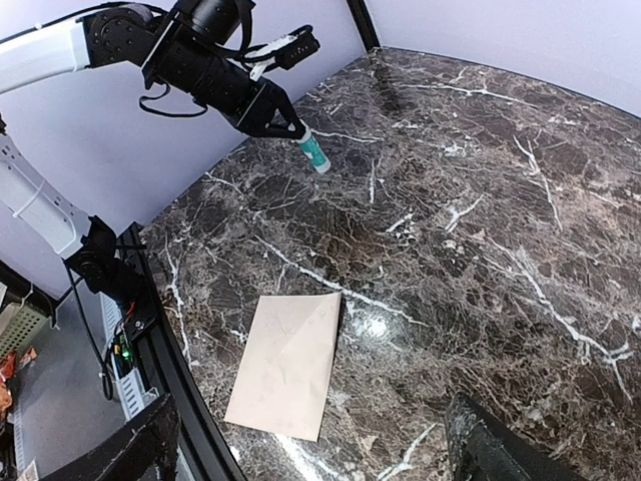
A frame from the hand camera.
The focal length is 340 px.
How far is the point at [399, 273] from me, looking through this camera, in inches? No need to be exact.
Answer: About 14 in.
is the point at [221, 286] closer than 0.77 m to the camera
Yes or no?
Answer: Yes.
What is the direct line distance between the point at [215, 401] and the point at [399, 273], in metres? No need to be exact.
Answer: Close to 0.25 m.
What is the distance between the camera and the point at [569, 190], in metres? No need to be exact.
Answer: Close to 0.33 m.
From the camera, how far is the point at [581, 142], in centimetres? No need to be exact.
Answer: Approximately 35 cm.
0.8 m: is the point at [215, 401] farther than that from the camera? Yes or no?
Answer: No.
